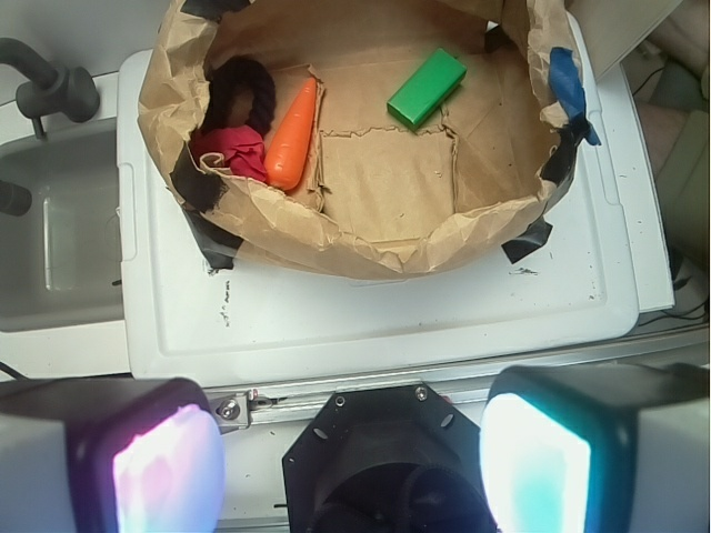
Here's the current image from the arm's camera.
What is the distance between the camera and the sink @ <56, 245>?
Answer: about 34 cm
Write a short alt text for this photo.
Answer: A robot gripper's view of an open paper bag with a few small items inside, resting on a white surface.
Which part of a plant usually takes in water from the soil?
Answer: The roots
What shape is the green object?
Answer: A rectangular block
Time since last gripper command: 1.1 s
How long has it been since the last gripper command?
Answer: It has been 1.1 seconds since the last gripper command.
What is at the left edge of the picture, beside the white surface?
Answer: A grey sink with a dark faucet
